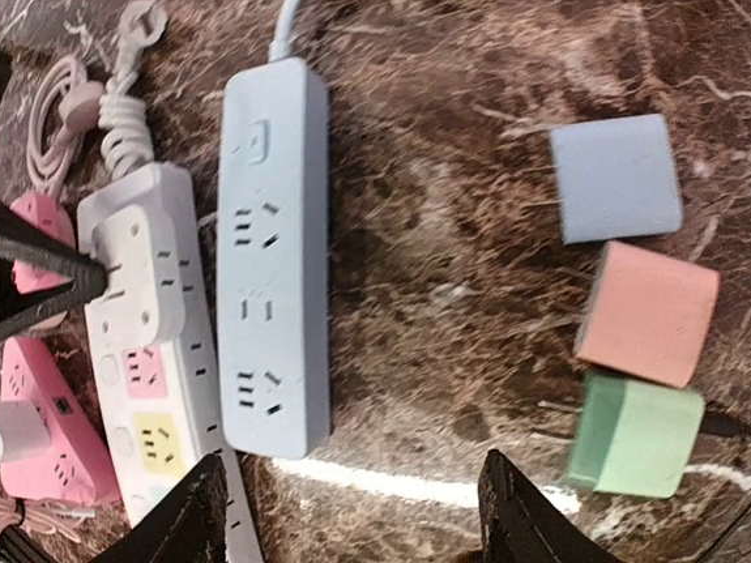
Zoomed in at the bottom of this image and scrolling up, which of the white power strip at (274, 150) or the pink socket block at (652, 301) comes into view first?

The pink socket block.

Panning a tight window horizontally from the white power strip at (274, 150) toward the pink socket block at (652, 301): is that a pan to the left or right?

Right.

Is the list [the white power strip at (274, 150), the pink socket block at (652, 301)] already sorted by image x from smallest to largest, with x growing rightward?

Yes.

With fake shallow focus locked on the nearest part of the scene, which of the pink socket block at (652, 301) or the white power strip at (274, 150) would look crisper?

The pink socket block.

